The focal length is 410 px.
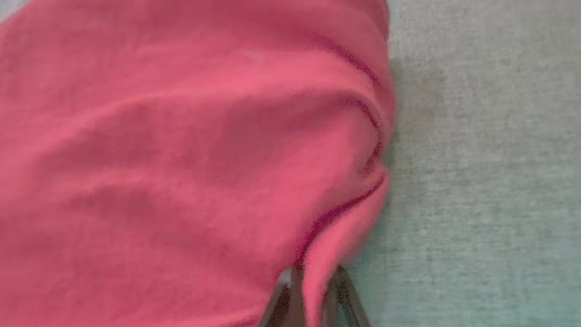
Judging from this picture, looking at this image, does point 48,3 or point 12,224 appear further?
point 48,3

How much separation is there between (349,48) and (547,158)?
0.060 meters

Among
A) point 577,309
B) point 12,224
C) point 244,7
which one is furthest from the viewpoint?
point 244,7

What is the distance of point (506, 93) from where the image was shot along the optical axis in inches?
4.97

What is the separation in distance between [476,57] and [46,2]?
13.4cm

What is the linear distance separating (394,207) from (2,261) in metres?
0.099

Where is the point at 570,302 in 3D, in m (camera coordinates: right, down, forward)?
(0.061, 0.029, 0.082)

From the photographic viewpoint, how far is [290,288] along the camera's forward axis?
88mm

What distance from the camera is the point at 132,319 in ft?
0.302

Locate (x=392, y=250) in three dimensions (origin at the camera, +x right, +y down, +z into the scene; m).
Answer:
(0.026, 0.022, 0.102)

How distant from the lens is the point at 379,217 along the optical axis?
4.29 inches

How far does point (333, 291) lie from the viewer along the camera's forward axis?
8.6 cm

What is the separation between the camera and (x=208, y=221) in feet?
0.335

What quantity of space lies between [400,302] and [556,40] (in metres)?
0.103

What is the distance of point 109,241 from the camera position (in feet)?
0.328

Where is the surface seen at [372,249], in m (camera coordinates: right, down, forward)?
(0.021, 0.022, 0.103)

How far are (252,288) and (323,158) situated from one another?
0.037 metres

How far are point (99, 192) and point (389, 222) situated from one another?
0.242 ft

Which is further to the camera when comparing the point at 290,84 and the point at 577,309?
the point at 290,84

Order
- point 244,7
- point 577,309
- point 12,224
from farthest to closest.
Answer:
point 244,7 → point 12,224 → point 577,309

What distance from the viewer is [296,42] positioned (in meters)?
0.123

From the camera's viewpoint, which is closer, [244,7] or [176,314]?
[176,314]

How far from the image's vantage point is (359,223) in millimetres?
102
